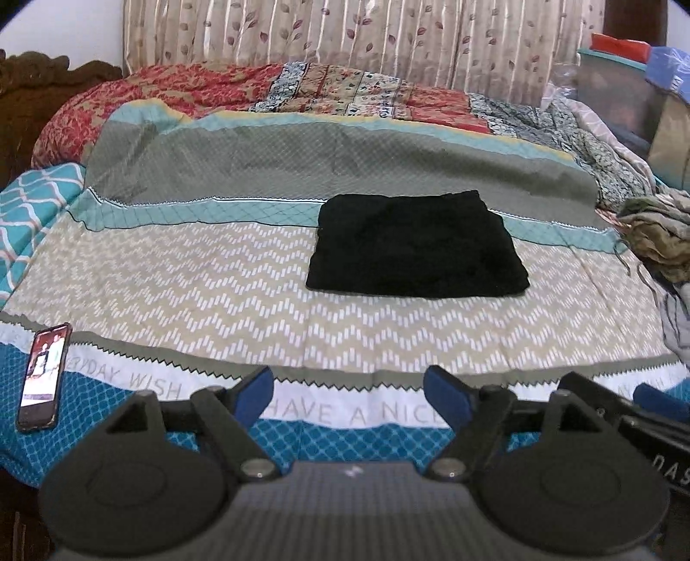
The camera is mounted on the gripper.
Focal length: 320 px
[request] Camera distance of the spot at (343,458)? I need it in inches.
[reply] About 9.5in
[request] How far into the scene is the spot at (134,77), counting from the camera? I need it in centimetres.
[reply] About 72.6cm
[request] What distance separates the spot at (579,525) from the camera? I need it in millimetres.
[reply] About 34mm
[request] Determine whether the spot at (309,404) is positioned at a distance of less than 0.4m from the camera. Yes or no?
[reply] Yes
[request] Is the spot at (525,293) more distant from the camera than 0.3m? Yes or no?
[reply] Yes
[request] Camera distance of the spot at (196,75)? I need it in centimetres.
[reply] About 83.0cm
